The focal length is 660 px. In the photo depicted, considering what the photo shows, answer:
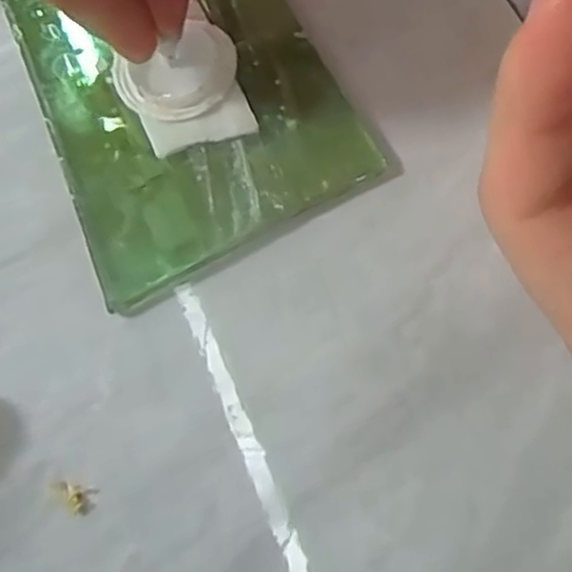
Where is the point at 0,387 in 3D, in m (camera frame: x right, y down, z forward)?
(-0.059, 0.019, 0.162)

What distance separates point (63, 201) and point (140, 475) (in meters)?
0.064

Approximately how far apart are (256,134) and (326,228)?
0.092ft

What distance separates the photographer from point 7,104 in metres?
0.175

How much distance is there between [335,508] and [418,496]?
17mm

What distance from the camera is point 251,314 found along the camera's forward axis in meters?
0.157

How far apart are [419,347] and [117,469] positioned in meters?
0.067

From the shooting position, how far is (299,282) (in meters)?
0.157

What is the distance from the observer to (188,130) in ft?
0.523

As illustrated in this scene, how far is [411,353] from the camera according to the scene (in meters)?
0.148

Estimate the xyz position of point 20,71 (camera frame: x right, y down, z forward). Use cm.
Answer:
(-6.7, -5.6, 17.5)

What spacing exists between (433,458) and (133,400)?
0.065 metres

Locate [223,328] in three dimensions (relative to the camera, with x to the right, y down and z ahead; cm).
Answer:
(-1.3, 0.8, 15.6)

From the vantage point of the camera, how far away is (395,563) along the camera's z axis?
0.142 meters

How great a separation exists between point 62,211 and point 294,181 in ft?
0.181

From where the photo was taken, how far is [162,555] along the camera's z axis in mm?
149

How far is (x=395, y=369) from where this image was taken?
148 millimetres

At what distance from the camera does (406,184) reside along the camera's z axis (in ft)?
0.512
